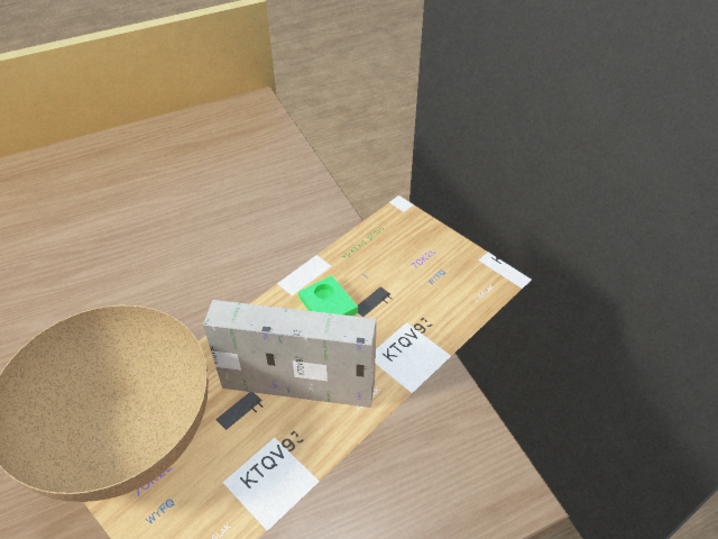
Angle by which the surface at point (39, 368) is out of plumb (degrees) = 23°
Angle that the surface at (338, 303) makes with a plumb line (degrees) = 90°
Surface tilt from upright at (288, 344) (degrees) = 0°
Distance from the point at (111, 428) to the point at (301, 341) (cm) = 25 cm
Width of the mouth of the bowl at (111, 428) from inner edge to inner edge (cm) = 21 cm
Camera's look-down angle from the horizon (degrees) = 49°
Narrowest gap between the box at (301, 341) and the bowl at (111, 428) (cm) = 1 cm
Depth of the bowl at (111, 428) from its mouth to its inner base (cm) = 9 cm
